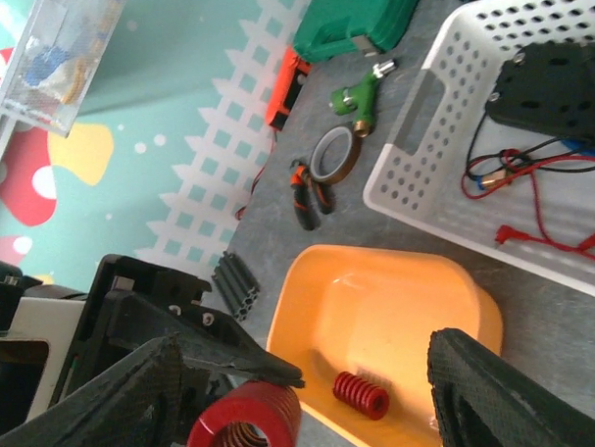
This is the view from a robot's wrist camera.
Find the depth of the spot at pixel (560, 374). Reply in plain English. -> 27.3 centimeters.
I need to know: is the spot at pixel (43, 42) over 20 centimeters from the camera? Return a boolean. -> True
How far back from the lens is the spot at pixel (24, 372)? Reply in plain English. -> Estimated at 15.0 centimeters.
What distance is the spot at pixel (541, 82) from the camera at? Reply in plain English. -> 32.0 centimeters, roughly.
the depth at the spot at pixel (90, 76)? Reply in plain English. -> Around 52.7 centimeters.
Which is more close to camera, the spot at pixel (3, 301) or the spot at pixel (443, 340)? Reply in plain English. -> The spot at pixel (443, 340).
